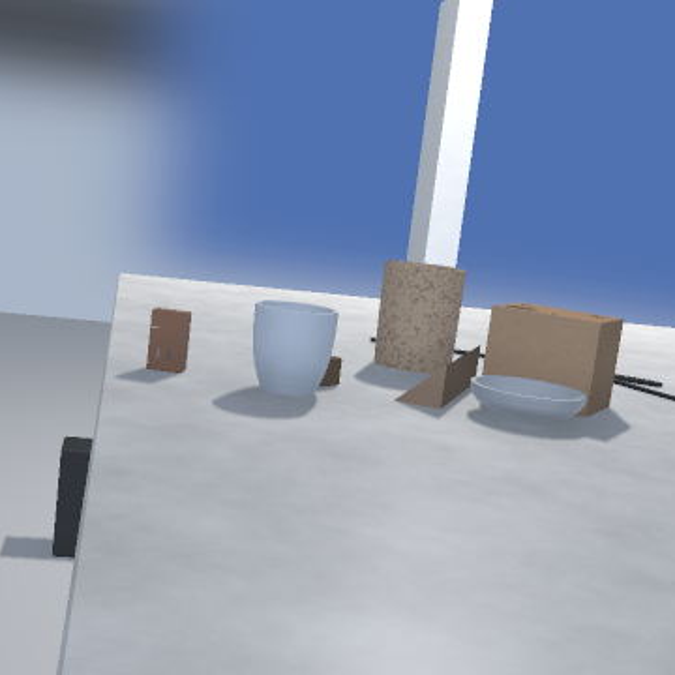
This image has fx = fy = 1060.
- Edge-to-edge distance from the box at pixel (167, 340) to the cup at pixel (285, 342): 6cm
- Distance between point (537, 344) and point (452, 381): 8cm
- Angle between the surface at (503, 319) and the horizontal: 89 degrees
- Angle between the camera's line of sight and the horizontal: 8 degrees
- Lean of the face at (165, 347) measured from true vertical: 0 degrees
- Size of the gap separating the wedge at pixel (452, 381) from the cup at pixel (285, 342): 6cm
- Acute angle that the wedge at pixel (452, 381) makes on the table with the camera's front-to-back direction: 16 degrees
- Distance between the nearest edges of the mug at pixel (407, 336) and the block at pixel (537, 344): 6cm
